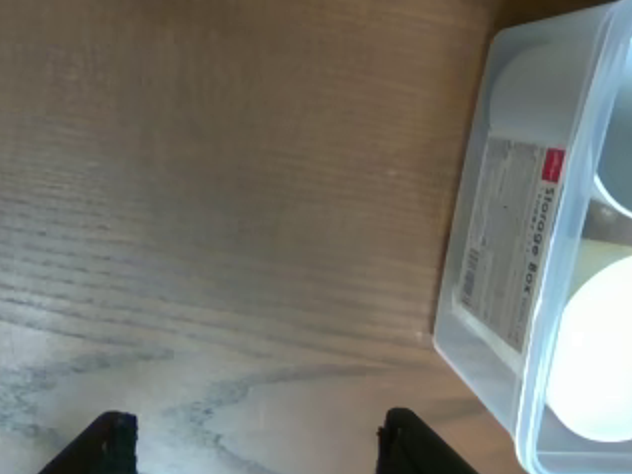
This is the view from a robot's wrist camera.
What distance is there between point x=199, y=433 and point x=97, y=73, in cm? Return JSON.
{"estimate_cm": 17.6}
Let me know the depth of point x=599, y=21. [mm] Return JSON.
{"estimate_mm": 232}
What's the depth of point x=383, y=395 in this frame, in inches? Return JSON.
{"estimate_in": 13.4}
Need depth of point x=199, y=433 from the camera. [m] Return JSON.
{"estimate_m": 0.316}
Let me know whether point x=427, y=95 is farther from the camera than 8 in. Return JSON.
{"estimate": true}
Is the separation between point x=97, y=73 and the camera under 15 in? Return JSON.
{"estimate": true}
